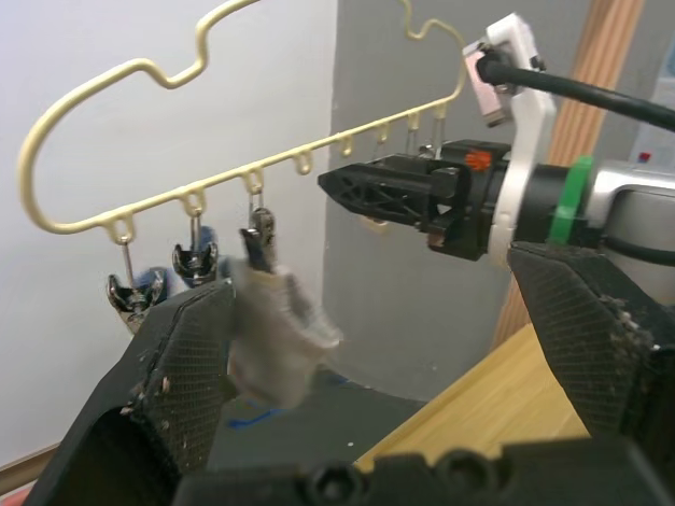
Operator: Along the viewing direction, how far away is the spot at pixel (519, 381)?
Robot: I'd say 43.3 centimeters.
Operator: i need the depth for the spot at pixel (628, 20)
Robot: That's 41.7 centimeters.
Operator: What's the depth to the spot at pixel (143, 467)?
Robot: About 6.4 centimeters from the camera.
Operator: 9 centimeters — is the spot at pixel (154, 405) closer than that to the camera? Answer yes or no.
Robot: Yes
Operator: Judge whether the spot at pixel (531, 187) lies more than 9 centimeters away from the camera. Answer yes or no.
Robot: Yes
